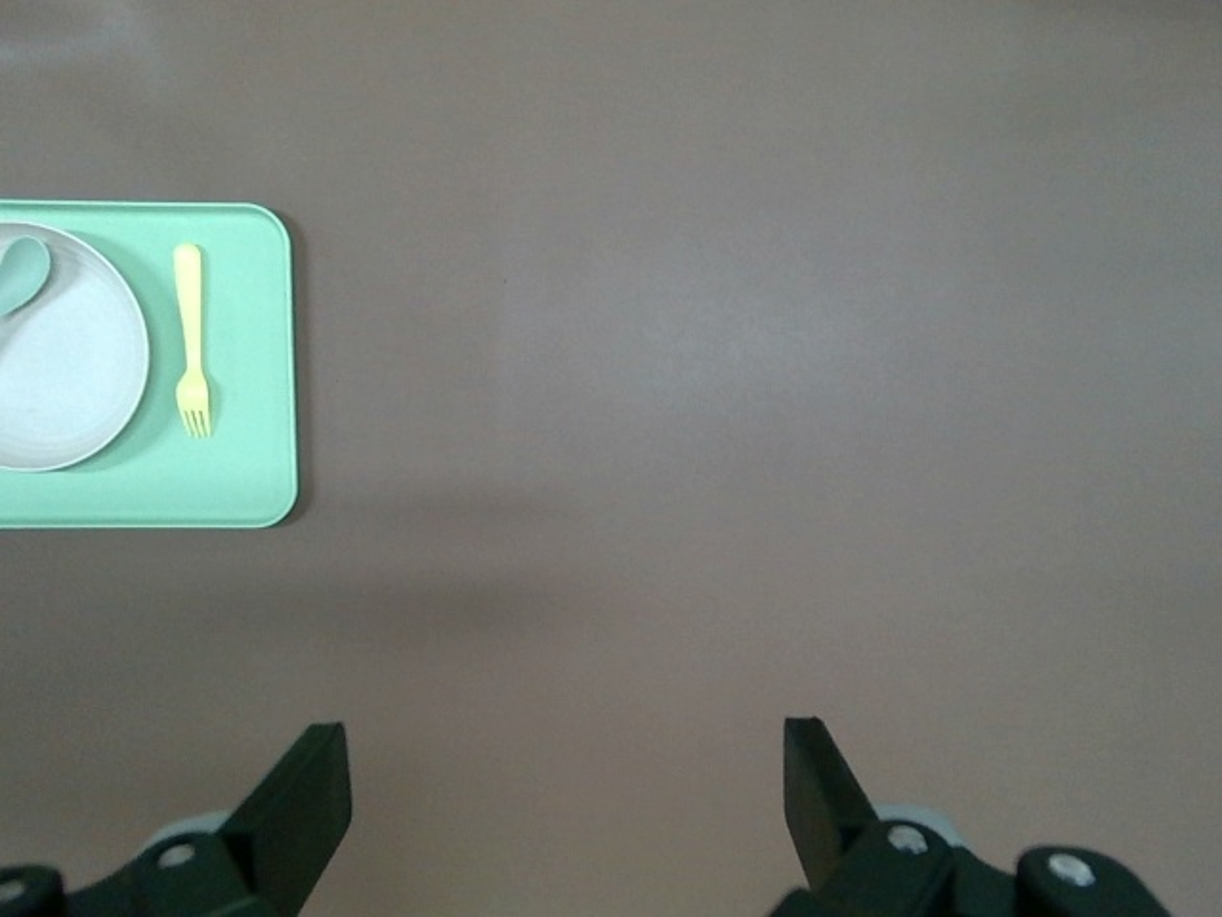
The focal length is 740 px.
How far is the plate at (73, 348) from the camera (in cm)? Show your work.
Physical size ≈ 18.3 cm
Opposite edges: (74, 235), (74, 463)
Size in pixels = 463 - 235 = 228 px
Distance from the camera = focal length × physical size / size in pixels = 740 × 18.3 / 228 = 59.4 cm
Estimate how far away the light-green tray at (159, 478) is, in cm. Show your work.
Physical size ≈ 26.6 cm
Opposite edges: (148, 203), (148, 526)
Size in pixels = 526 - 203 = 323 px
Distance from the camera = focal length × physical size / size in pixels = 740 × 26.6 / 323 = 60.9 cm
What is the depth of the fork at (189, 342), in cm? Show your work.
Physical size ≈ 15.7 cm
Opposite edges: (183, 243), (195, 436)
Size in pixels = √((195 - 183)² + (436 - 243)²) = 193 px
Distance from the camera = focal length × physical size / size in pixels = 740 × 15.7 / 193 = 60.2 cm
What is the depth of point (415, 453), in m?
0.622
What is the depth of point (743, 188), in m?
0.612
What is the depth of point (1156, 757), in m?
0.663
